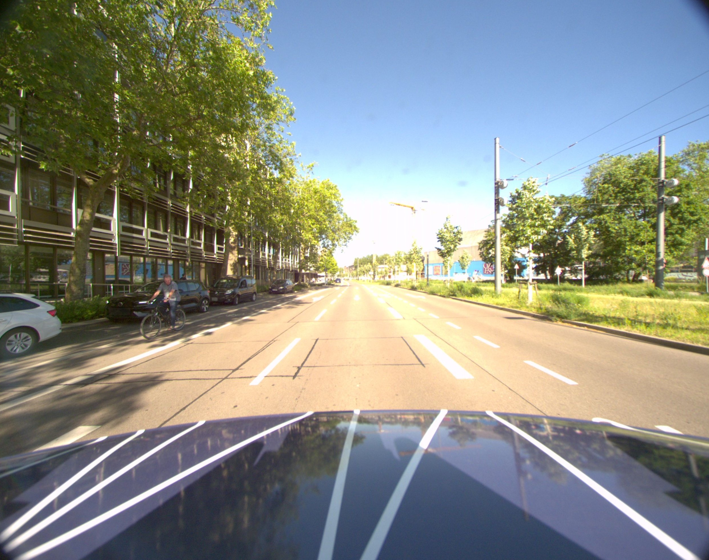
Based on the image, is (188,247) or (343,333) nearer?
(343,333)

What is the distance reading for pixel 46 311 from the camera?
6.46 metres

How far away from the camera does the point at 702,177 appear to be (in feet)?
104

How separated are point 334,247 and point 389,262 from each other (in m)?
14.3

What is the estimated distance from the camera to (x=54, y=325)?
6.49 metres

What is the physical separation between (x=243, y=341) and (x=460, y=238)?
17856mm

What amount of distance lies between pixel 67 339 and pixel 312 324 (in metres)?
7.26

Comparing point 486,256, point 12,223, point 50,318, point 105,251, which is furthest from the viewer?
point 486,256

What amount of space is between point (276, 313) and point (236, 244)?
75.6 ft

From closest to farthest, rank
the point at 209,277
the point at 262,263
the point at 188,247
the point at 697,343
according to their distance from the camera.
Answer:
1. the point at 697,343
2. the point at 188,247
3. the point at 209,277
4. the point at 262,263

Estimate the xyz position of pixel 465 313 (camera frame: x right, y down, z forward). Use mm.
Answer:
(4732, 1448, 10970)

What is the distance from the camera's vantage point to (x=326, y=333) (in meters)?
7.91

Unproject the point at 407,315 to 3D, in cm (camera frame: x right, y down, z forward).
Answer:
(226, 149, 1086)

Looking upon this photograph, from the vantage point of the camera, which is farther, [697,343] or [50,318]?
[50,318]

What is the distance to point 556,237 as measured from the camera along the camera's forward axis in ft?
147

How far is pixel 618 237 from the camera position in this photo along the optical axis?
32087 mm

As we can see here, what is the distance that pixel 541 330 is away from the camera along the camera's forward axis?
733 centimetres

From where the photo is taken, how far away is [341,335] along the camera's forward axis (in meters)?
7.55

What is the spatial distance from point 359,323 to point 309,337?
95.8 inches

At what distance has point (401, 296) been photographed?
20516mm

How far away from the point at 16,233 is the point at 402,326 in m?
18.3

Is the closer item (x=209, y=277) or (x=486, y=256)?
(x=209, y=277)

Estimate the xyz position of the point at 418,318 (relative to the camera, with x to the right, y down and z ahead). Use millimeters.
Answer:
(2471, 1521, 9975)
